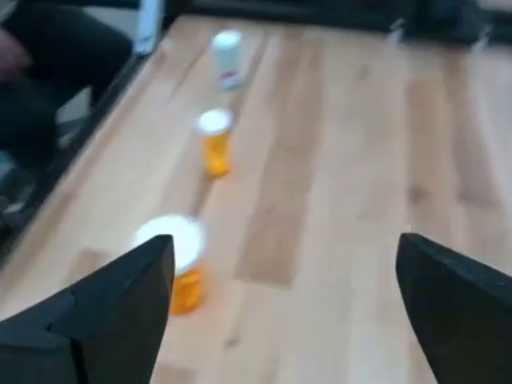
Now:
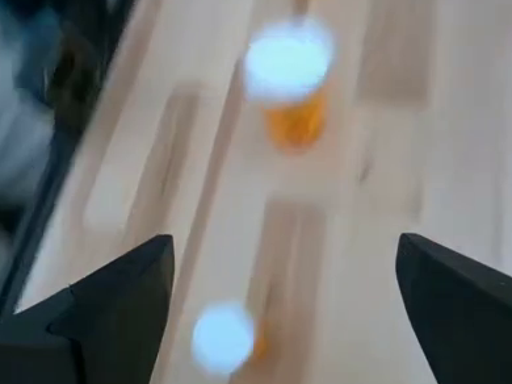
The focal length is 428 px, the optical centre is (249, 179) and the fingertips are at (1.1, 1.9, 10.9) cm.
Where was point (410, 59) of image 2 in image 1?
[283, 246]
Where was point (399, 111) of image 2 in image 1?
[269, 288]
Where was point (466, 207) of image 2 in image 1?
[314, 380]
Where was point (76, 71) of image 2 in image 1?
out of view
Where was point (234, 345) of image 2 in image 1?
out of view
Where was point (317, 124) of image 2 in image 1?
[197, 296]
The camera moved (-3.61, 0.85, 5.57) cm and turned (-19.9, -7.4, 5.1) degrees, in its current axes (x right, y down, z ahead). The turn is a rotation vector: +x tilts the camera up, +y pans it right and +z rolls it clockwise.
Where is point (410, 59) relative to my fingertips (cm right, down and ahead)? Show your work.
In image 1: (283, 246)
Lens distortion: small
Corrected for the turn = (283, 246) rotated by (19.9, 7.4, -5.1) degrees = (340, 90)
Shift in x = 340 - 410 = -70 px
Pixels from centre = 340 - 249 = 91 px
Depth = (focal length × move right - pixels from centre × move ahead) / shift = (428 × (-3.61) - 91 × 5.57) / (-70) = (-1545.08 - 506.87) / (-70) = -2051.95 / (-70) = 29.3 cm
Right of the camera = (x - centre x) × depth / focal length = (410 - 249) × 29.3 / 428 = 11.0 cm
Down from the camera = (y - centre y) × depth / focal length = (59 - 179) × 29.3 / 428 = -8.2 cm
From the fingertips = (right, down, depth) - fingertips = (11.0, -8.2, 29.3) - (1.1, 1.9, 10.9) = (9.9, -10.1, 18.4) cm
Between the fingers? no
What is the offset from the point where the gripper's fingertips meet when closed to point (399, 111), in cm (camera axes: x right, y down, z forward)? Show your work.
In image 1: (269, 288)
Lens distortion: small
Corrected for the turn = (269, 288) rotated by (19.9, 7.4, -5.1) degrees = (327, 133)
Shift in x = 327 - 399 = -72 px
Pixels from centre = 327 - 249 = 78 px
Depth = (focal length × move right - pixels from centre × move ahead) / shift = (428 × (-3.61) - 78 × 5.57) / (-72) = (-1545.08 - 434.46) / (-72) = -1979.54 / (-72) = 27.5 cm
Right of the camera = (x - centre x) × depth / focal length = (399 - 249) × 27.5 / 428 = 9.6 cm
Down from the camera = (y - centre y) × depth / focal length = (111 - 179) × 27.5 / 428 = -4.4 cm
From the fingertips = (right, down, depth) - fingertips = (9.6, -4.4, 27.5) - (1.1, 1.9, 10.9) = (8.5, -6.3, 16.6) cm
Between the fingers? no
